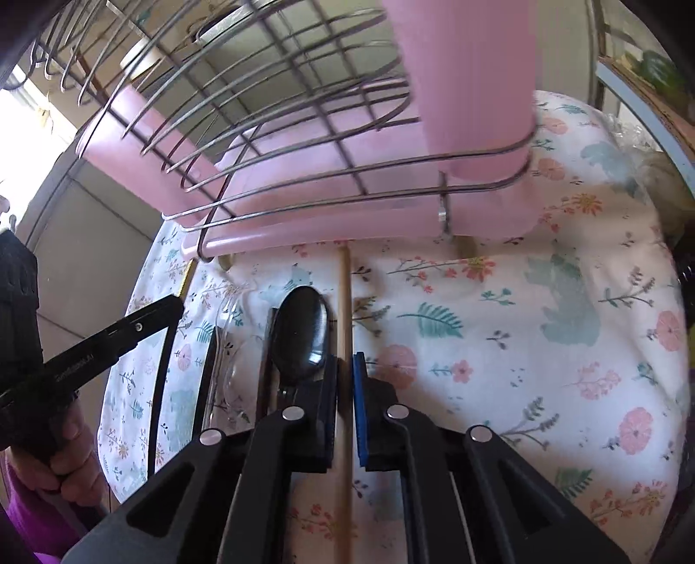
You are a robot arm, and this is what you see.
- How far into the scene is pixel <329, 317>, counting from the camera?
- Maybe 0.146 metres.
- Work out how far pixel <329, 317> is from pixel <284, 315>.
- Estimated: 0.025 metres.
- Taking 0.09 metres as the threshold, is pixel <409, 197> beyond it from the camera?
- yes
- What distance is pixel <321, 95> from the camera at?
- Looks like 0.075 metres.
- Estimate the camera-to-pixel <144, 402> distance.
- Depth: 0.184 metres.
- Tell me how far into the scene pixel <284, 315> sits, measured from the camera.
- It's 0.148 metres away.
